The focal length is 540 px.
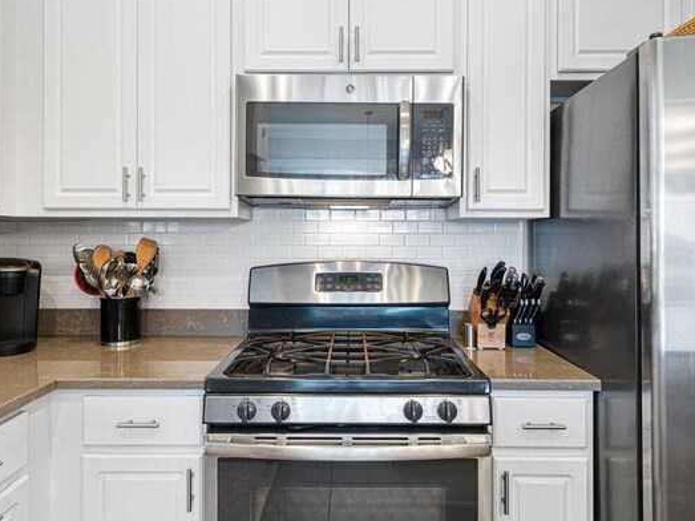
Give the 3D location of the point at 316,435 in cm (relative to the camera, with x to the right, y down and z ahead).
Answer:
(-9, 49, 151)

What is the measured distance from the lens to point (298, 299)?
213cm

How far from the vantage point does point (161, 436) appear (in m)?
1.56

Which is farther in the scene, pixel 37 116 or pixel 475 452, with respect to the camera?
pixel 37 116

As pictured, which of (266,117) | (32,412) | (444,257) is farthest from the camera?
(444,257)

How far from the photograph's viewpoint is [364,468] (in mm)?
1499

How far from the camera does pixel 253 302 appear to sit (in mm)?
2130

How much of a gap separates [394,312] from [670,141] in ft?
3.70

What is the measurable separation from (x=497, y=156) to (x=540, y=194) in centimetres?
20

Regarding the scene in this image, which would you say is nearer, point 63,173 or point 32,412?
point 32,412

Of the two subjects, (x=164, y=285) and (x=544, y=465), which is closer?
(x=544, y=465)

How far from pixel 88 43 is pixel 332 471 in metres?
1.63

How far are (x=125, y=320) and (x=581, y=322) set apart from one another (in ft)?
5.18

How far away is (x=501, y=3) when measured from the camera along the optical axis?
187 centimetres

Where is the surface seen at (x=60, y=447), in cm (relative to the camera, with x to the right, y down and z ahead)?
(-82, 53, 156)

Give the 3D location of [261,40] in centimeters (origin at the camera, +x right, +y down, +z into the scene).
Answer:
(-30, -76, 189)

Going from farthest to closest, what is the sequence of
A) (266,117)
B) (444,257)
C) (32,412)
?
(444,257) > (266,117) > (32,412)

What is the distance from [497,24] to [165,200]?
4.28ft

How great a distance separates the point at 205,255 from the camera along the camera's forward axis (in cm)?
222

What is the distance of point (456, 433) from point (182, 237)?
1.34 metres

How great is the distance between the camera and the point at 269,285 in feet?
7.05

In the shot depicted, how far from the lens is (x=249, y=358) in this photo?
1.77 metres

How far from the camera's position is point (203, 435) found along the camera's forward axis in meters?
1.55
